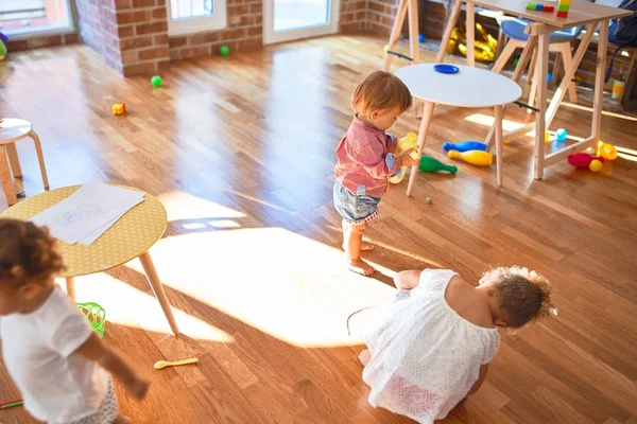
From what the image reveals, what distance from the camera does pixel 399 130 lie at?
3.23 meters

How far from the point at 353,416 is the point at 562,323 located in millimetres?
816

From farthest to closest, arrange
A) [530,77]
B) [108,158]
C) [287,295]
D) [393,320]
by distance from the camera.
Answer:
[530,77]
[108,158]
[287,295]
[393,320]

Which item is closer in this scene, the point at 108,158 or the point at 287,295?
the point at 287,295

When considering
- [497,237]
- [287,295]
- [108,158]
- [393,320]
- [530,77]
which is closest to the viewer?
[393,320]

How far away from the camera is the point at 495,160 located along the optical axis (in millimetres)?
2973

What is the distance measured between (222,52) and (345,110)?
135cm

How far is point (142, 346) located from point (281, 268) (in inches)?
22.4

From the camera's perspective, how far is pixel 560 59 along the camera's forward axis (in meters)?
3.91

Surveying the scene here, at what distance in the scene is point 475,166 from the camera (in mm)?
2883

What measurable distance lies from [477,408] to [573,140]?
211 cm

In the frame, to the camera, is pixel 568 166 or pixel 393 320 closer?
pixel 393 320

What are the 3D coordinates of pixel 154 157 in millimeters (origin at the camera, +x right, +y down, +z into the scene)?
(-790, -263, 2812)

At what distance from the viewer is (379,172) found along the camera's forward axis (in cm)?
182

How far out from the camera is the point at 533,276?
1.44m

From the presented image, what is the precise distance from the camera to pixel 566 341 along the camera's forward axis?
185cm

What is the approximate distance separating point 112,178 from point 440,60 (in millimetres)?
1857

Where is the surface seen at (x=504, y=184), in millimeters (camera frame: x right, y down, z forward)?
(873, -127, 2736)

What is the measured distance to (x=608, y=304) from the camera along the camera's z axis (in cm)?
201

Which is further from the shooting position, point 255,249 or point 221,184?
point 221,184

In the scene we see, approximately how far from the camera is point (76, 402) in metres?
1.14

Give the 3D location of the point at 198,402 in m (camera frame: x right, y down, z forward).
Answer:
(-0.32, 0.51, 1.57)

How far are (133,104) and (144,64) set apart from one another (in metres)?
0.59
